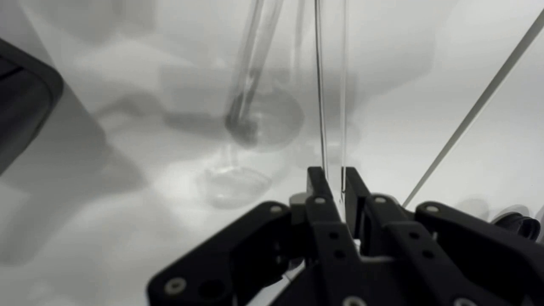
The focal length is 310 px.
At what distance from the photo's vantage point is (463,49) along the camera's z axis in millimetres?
286

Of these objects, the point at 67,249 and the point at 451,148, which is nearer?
the point at 67,249

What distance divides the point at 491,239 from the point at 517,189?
0.400m

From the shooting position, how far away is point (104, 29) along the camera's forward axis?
18.9 cm

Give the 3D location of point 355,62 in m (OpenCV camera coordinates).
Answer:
(0.066, -0.075, 0.254)

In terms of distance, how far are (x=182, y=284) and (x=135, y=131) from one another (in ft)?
0.533

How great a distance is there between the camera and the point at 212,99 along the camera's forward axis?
0.747 ft

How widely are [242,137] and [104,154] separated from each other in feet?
0.327

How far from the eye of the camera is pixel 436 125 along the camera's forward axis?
0.314m

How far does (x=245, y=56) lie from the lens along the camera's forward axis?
0.224 metres

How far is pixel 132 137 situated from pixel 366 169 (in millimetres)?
211

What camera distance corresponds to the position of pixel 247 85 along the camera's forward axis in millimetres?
232

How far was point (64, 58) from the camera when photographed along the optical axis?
0.617 feet

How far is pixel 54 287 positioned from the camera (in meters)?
0.250

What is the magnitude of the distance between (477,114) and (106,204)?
361 millimetres

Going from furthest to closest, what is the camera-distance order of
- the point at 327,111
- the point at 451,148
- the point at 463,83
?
the point at 451,148
the point at 463,83
the point at 327,111

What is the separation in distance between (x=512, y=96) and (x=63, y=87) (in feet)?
1.348

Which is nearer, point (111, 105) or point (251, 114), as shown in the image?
point (111, 105)

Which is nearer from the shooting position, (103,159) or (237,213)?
(103,159)

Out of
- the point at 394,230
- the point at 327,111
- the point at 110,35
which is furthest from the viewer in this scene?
the point at 327,111

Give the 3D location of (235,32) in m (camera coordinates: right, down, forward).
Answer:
(-0.027, -0.084, 0.215)

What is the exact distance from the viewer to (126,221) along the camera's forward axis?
246 mm

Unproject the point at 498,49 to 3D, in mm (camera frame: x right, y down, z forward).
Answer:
(216, -100, 300)
